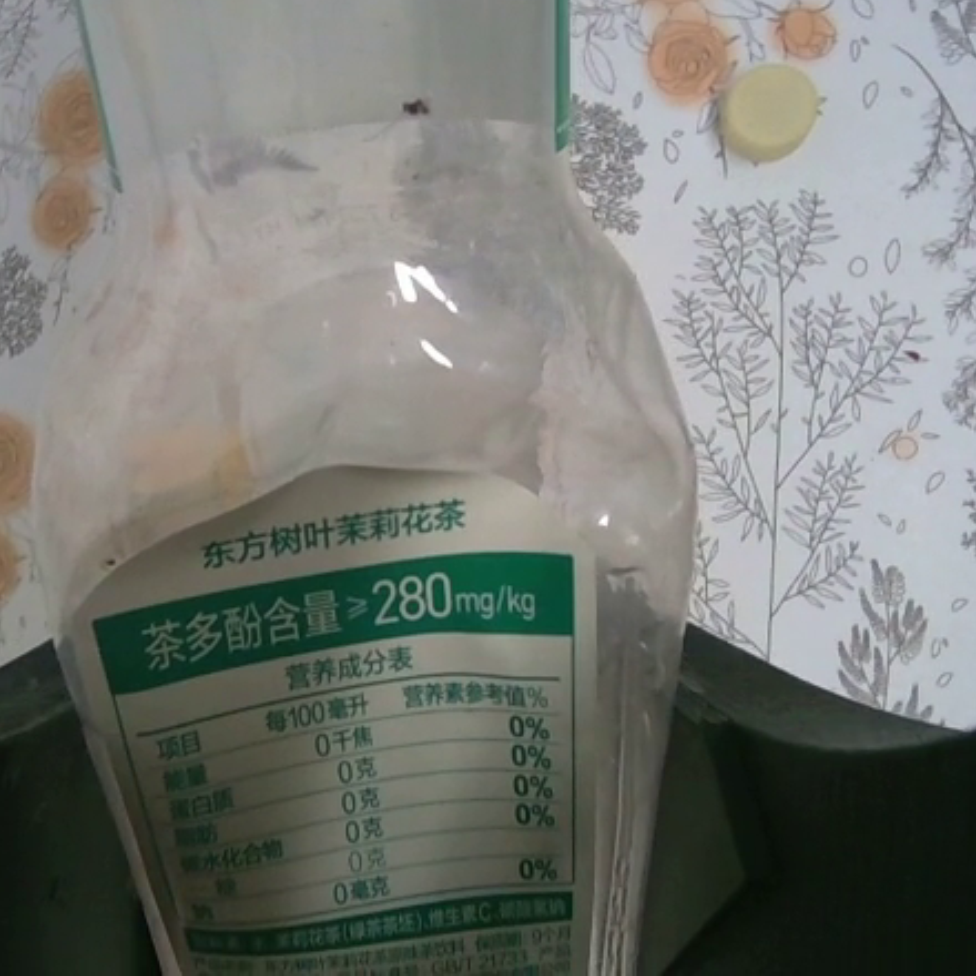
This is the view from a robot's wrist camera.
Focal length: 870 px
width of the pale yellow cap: 32 millimetres
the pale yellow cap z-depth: 296 millimetres
